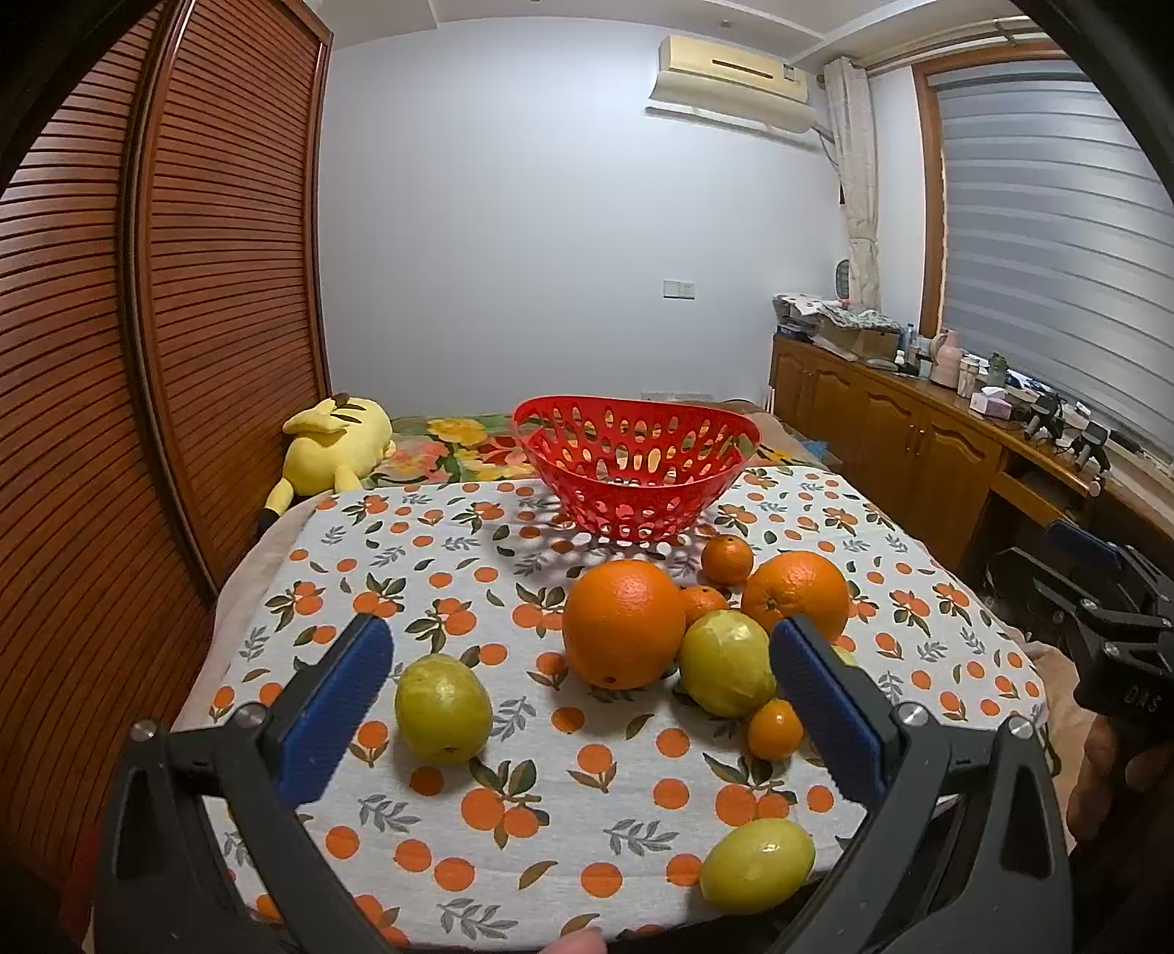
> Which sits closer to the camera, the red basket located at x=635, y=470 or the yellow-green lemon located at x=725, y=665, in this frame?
yellow-green lemon
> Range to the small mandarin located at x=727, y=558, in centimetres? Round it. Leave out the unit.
36
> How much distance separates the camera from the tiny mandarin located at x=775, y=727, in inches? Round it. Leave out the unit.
8
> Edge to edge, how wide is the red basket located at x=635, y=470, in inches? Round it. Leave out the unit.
7
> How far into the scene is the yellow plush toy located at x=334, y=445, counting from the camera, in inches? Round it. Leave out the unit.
36
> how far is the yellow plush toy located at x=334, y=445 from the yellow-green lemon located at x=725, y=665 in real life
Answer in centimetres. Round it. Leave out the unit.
97
